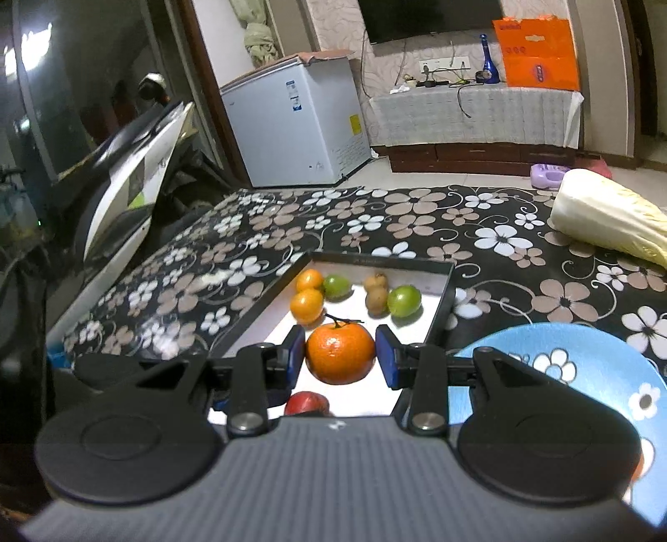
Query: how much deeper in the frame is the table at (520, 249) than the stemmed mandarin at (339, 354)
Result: From the camera, the table at (520, 249) is more distant than the stemmed mandarin at (339, 354) by 20.6 centimeters.
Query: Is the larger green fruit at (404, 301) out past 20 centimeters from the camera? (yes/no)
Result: yes
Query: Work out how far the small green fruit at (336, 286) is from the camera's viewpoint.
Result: Looking through the camera, the small green fruit at (336, 286) is about 33.2 centimeters away.
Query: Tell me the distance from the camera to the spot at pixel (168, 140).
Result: The spot at pixel (168, 140) appears at a camera distance of 105.8 centimeters.
